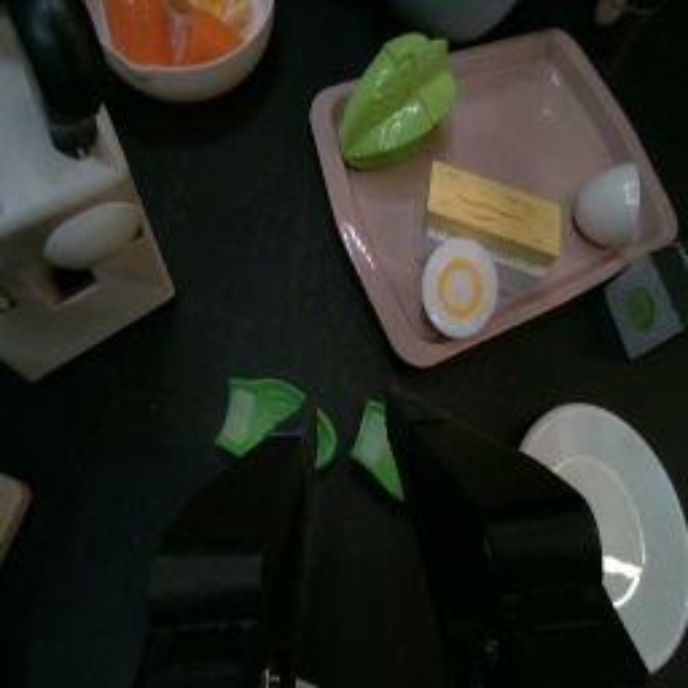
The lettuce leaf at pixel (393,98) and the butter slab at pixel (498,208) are 75 millimeters apart.
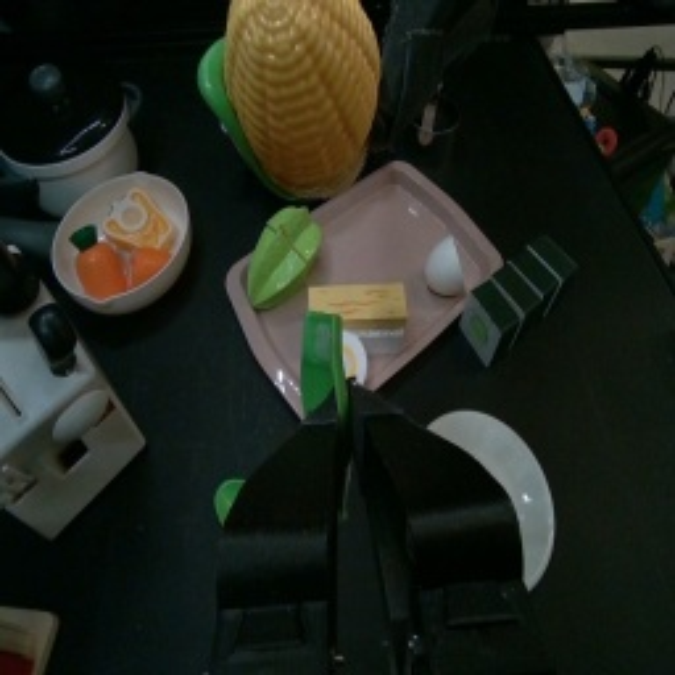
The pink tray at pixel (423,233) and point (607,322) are 167 millimeters apart.
